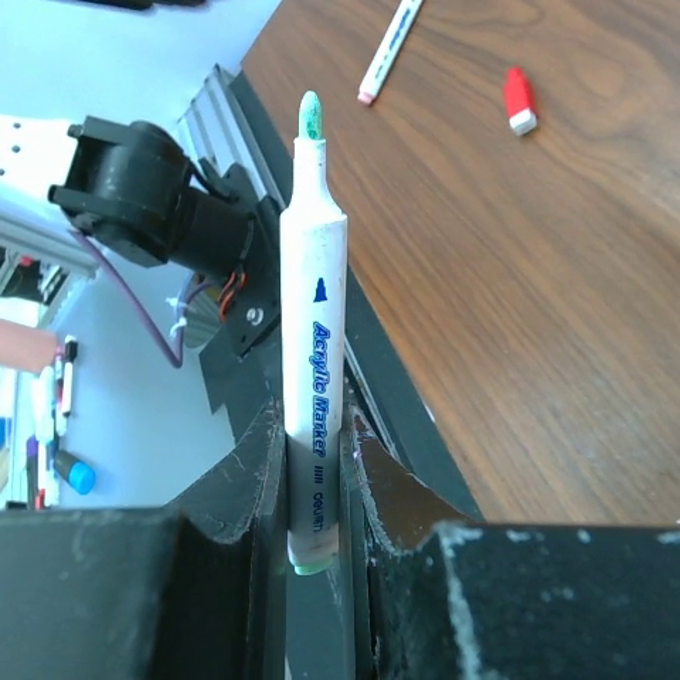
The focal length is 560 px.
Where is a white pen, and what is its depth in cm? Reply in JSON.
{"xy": [315, 305], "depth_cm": 10.7}
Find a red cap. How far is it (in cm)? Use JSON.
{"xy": [519, 99], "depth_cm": 30.0}
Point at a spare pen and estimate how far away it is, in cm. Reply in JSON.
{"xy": [388, 50], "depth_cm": 40.5}
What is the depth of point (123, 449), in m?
0.541
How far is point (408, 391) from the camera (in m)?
0.317
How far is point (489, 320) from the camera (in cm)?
28.9
